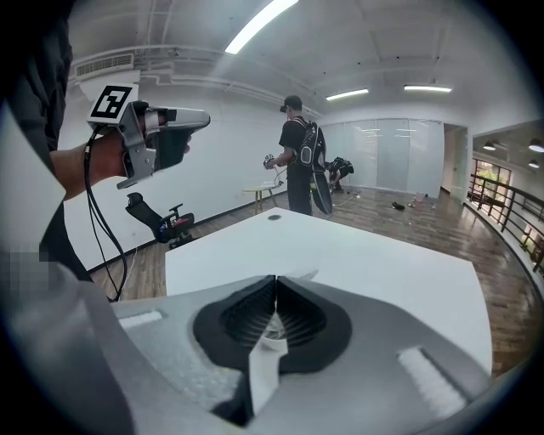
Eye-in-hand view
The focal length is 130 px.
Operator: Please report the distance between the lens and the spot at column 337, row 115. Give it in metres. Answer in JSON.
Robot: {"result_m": 3.48}
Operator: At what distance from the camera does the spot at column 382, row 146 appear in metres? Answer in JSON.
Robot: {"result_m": 2.94}
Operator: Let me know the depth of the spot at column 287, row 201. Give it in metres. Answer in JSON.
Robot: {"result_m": 3.20}
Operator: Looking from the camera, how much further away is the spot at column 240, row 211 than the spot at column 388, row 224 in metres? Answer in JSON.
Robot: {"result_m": 1.30}
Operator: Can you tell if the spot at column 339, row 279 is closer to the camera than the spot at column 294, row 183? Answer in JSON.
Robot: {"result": true}
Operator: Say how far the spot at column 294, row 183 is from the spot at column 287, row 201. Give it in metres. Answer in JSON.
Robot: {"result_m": 2.03}
